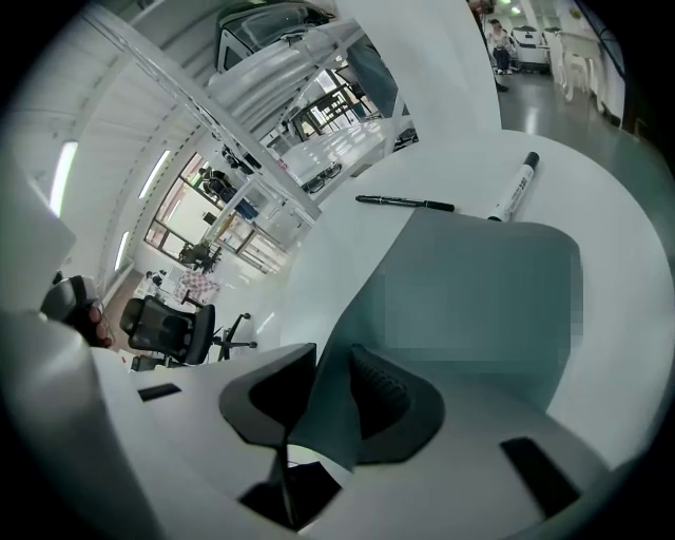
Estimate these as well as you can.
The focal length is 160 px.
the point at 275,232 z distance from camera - 89 inches.
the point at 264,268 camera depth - 74 inches.
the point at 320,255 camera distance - 9 inches.
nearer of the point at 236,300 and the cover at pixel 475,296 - The cover at pixel 475,296.
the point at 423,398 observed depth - 2 inches.
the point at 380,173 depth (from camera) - 10 inches.
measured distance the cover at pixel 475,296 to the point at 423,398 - 4 inches.
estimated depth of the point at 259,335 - 53 inches.
